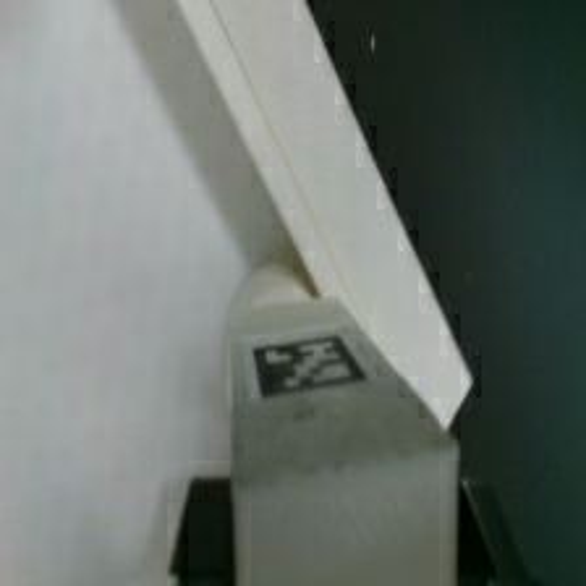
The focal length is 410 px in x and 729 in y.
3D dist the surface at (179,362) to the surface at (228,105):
57 millimetres
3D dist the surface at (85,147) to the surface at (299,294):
73 millimetres
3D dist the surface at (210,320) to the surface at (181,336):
10 millimetres
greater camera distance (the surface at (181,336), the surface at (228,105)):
The surface at (181,336)
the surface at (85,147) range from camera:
132 millimetres
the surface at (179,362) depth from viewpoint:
145 millimetres
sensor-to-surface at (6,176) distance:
129 millimetres
